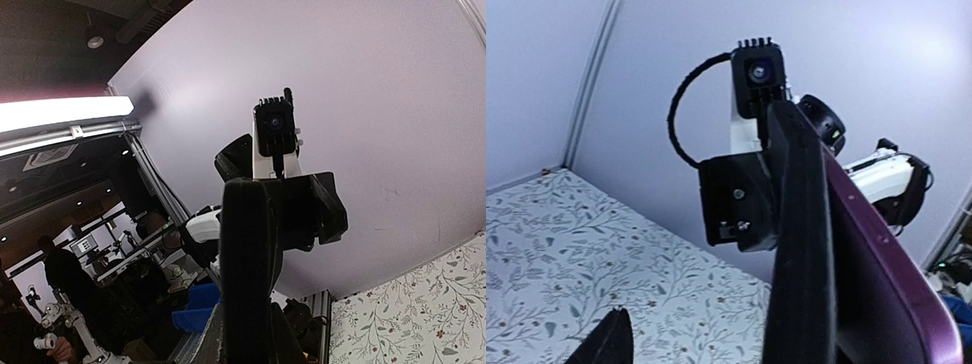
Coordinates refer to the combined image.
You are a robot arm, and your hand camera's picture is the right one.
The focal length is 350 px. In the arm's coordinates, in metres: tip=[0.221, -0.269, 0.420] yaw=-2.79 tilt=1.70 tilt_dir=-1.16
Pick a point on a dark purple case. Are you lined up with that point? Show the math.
Dark purple case: at (885, 289)
Going straight down, the gripper lands at: (708, 327)
Offset right in the image ≈ 0.024 m
Offset up in the image ≈ -0.021 m, after correcting for the viewing angle (in raw pixels, the point is above the landing spot)
Image right, in the arm's axes = (cos(yaw), sin(yaw)) = (cos(-2.79), sin(-2.79)) = (-0.939, -0.344)
Image up, in the arm's axes = (-sin(yaw), cos(yaw)) = (0.344, -0.939)
Move = offset right * image right + offset up * image up = 0.024 * (-0.939, -0.344) + (-0.021) * (0.344, -0.939) = (-0.030, 0.011) m
Target = tip + move = (0.221, -0.269) + (-0.030, 0.011) = (0.191, -0.258) m
Distance to move = sqrt((-0.030)^2 + 0.011^2) = 0.032 m
Lined up (within 0.02 m)? 0.032 >= 0.02, so no
